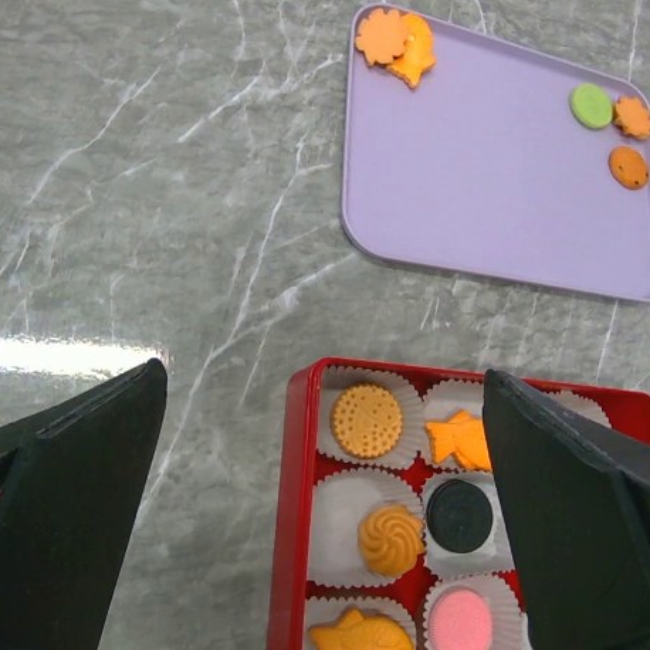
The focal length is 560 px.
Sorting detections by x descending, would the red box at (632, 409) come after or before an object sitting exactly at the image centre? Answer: Before.
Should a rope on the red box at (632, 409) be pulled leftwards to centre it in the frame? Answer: Yes.
